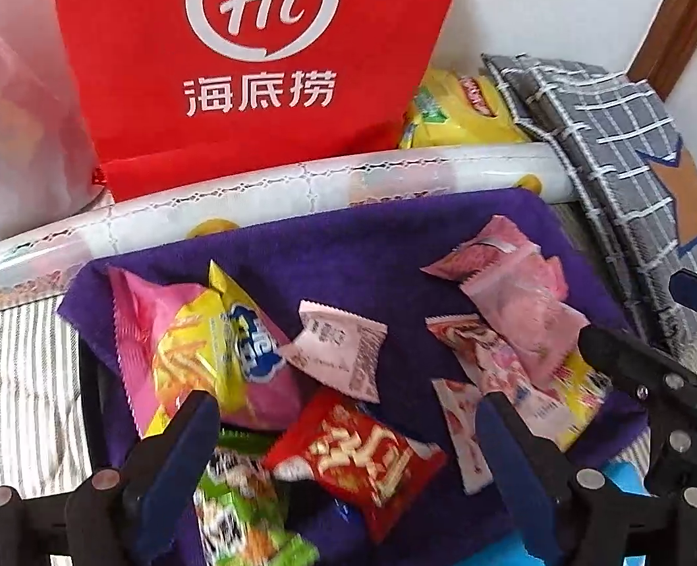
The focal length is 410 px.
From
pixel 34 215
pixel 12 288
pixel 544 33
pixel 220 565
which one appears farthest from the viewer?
pixel 544 33

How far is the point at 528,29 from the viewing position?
0.362m

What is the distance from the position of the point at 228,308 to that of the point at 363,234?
116 mm

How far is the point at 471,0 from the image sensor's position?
31.7cm

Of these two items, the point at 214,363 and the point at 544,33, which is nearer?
the point at 214,363

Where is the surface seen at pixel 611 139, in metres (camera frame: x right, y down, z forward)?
(0.279, -0.154, 0.345)

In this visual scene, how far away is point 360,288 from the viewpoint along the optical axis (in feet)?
0.848

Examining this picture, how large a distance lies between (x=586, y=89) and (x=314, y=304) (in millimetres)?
394

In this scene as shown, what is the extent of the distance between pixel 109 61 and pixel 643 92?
55.5 centimetres

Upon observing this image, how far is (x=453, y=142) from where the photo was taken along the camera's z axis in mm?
318

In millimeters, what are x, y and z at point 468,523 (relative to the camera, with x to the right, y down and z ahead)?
(63, 126, 179)

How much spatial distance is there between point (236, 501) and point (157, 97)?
0.219 meters

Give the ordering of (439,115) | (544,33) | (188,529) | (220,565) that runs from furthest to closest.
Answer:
1. (544,33)
2. (439,115)
3. (188,529)
4. (220,565)

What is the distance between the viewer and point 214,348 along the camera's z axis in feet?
0.538

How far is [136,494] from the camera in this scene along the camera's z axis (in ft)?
0.211

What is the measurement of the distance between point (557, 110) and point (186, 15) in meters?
0.288

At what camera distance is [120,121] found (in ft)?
0.682

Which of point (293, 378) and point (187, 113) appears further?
point (187, 113)

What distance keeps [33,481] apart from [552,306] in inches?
12.56

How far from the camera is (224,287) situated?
19.0 centimetres

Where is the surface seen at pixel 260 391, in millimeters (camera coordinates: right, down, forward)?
(-40, 50, 178)

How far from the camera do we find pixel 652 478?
0.079 meters

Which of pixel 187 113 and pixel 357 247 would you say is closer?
pixel 187 113
